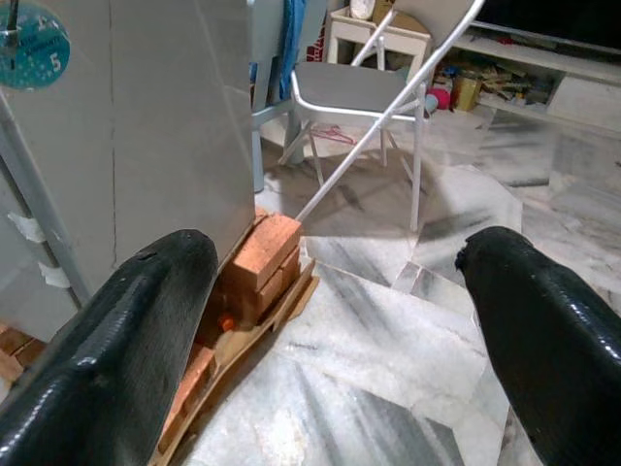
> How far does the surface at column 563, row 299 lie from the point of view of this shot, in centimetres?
~6.8 cm
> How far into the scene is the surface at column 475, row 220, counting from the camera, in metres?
~1.385 m
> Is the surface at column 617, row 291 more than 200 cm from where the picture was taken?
no
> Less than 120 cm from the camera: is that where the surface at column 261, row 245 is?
yes
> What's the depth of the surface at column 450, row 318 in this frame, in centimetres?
~105.2 cm
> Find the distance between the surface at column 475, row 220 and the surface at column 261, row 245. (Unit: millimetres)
~840 mm
